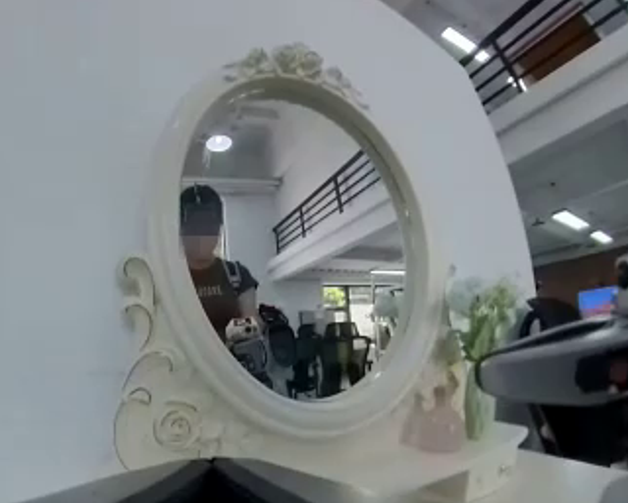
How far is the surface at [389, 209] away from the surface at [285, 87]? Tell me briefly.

Best guess: 12.9 inches.

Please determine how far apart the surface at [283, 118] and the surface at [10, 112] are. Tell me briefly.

About 20.6 inches, straight-line.

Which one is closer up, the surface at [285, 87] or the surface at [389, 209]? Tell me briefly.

Should be the surface at [285, 87].

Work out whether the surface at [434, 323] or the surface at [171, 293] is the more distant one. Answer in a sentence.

The surface at [434, 323], it's more distant.

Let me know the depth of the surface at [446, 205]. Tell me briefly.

27.9 inches from the camera.

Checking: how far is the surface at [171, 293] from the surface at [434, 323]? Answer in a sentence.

The distance is about 18.9 inches.

